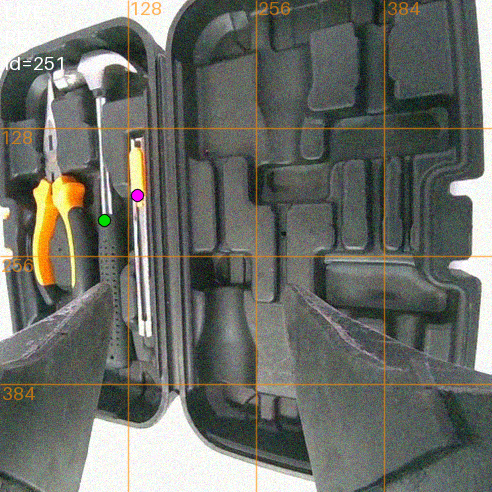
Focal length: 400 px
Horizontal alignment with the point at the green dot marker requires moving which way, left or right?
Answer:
Left
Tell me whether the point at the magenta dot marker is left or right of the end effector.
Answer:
Left
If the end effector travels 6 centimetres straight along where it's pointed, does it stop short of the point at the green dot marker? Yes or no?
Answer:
Yes
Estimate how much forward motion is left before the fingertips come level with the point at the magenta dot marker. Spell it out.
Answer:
Ten centimetres
